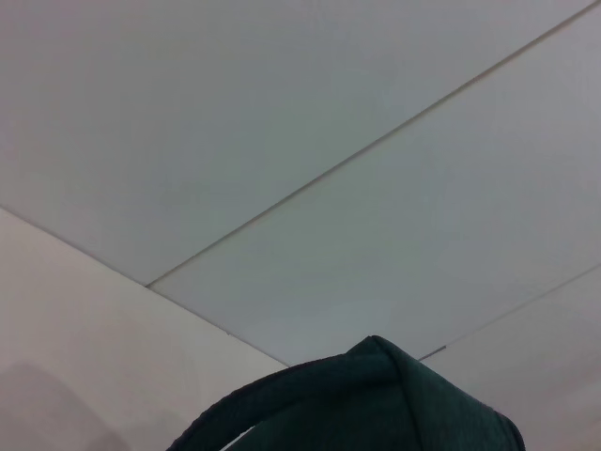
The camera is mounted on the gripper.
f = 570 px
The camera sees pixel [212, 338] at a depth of 20 inches.
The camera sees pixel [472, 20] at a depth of 14 inches.
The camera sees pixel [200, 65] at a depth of 12 inches.
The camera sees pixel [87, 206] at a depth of 15 inches.
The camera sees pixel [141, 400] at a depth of 15 inches.
